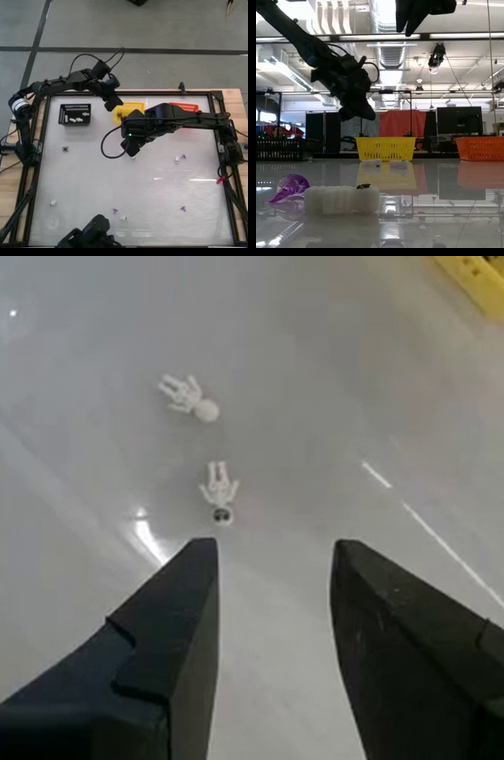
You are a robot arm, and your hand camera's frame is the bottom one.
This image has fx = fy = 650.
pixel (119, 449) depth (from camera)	34 centimeters
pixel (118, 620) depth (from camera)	8 centimeters
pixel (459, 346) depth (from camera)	34 centimeters
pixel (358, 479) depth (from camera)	34 centimeters
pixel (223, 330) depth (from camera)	34 centimeters
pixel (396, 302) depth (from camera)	34 centimeters
